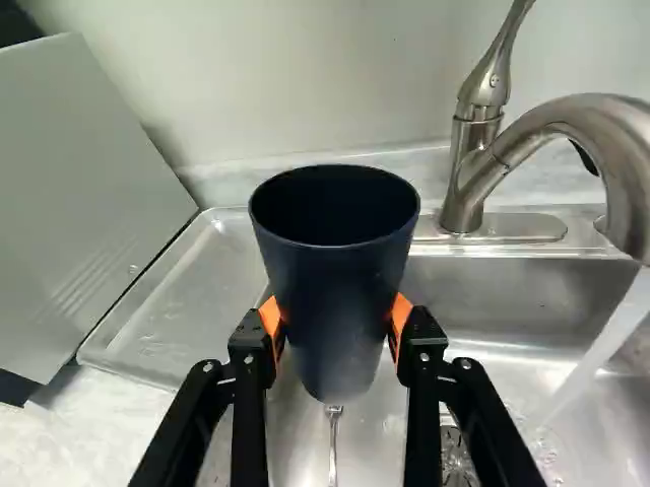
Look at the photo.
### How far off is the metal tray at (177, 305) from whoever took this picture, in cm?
37cm

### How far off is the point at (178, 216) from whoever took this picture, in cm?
46cm

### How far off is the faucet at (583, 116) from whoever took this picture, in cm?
13cm

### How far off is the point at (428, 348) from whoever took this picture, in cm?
12cm

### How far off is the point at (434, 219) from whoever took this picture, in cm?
37cm

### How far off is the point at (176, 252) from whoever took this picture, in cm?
45cm

